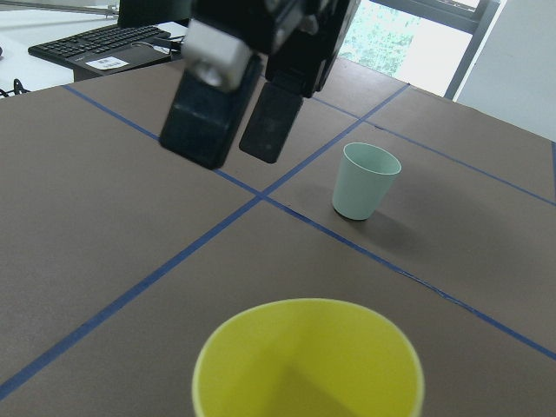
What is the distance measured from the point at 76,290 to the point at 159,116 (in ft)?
1.203

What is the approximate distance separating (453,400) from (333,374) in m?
0.242

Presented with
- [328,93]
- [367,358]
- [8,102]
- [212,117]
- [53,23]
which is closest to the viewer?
[212,117]

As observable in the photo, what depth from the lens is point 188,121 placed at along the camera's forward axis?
0.391ft

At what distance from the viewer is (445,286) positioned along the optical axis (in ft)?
1.591

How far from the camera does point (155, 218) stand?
46.1 centimetres

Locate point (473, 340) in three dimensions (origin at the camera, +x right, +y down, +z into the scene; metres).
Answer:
(0.207, 0.138, 0.426)

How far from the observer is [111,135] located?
1.897ft

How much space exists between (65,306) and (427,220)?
0.478m

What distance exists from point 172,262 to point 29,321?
13.3cm

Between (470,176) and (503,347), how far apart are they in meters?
0.402

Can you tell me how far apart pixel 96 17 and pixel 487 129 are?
120.9cm

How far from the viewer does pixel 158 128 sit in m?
0.625

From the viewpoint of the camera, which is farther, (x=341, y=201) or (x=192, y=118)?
(x=341, y=201)

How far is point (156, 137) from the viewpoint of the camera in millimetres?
601

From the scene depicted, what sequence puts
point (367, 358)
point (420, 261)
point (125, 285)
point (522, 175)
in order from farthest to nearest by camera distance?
point (522, 175) > point (420, 261) > point (125, 285) > point (367, 358)

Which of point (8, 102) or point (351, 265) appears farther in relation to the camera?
point (8, 102)

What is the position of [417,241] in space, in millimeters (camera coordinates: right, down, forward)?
(188, 42, 545)

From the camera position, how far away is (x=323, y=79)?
0.192m

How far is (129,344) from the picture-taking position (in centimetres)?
33.3

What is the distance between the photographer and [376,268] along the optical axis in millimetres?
481

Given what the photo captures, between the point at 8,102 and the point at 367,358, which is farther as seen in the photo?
the point at 8,102

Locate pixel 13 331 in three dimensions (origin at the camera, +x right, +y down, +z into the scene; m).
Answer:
(-0.210, 0.096, 0.319)
